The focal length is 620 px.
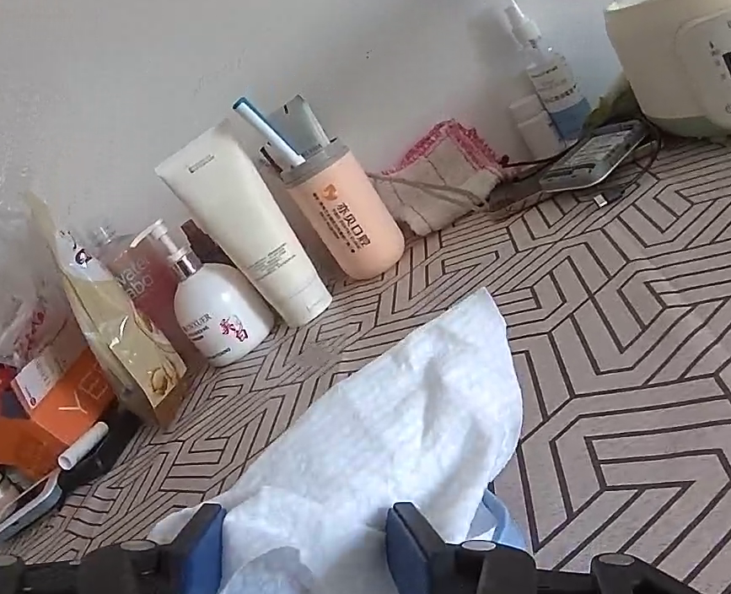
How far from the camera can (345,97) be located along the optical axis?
1.909 ft

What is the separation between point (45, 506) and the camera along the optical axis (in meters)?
0.486

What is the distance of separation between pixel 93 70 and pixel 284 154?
270 millimetres

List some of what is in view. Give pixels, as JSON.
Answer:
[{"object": "container", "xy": [501, 527]}]

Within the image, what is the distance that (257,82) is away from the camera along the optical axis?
0.585m

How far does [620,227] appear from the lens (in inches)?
14.18

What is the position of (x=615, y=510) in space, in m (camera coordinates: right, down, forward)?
(0.084, 0.067, 0.187)

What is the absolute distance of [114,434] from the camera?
21.24 inches

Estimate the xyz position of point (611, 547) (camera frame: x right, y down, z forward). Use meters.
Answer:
(0.079, 0.075, 0.175)

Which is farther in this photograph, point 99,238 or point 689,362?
point 99,238

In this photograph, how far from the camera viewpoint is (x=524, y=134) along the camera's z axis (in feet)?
1.841

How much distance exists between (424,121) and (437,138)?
0.025 metres

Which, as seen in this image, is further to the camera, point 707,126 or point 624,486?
point 707,126

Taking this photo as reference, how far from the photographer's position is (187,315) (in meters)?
0.549

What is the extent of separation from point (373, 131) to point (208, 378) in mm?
281

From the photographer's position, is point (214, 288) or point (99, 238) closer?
point (214, 288)

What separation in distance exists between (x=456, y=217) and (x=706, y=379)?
13.71 inches

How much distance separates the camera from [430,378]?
0.502 feet
